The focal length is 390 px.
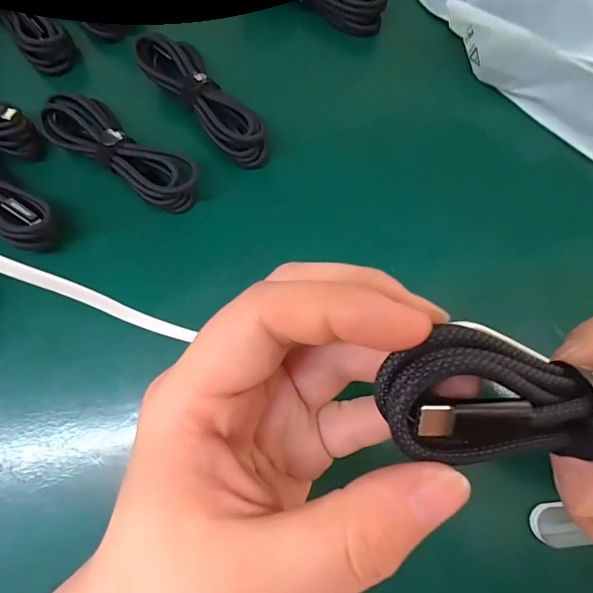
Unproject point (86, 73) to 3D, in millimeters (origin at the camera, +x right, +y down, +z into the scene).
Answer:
(-160, -170, 297)

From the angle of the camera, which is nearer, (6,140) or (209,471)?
(209,471)

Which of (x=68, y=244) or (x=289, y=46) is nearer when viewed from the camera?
(x=68, y=244)

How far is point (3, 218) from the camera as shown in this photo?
0.739 ft

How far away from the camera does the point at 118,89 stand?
29.1 cm

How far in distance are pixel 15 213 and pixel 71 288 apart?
131 millimetres

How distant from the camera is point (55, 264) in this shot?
241 millimetres

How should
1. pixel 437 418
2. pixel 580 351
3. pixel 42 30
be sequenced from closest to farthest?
pixel 437 418 < pixel 580 351 < pixel 42 30

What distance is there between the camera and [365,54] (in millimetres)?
302

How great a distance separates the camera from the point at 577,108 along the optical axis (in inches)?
9.85

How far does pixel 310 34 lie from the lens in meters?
0.30

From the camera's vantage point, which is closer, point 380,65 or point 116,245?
point 116,245

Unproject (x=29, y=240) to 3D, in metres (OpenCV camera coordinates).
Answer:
(-0.154, -0.033, 0.225)

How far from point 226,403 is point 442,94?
0.30m

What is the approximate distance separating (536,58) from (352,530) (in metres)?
0.29

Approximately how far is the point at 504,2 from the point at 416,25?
5.8 cm

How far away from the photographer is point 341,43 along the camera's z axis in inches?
11.85

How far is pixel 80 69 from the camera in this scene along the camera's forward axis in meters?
0.29

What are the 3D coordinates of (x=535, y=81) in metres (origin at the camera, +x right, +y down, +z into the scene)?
(0.154, -0.139, 0.251)

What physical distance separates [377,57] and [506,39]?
94 millimetres

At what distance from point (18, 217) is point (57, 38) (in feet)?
0.45

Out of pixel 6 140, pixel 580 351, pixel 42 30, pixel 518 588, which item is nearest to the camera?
pixel 580 351

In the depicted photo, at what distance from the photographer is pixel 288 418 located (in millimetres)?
118
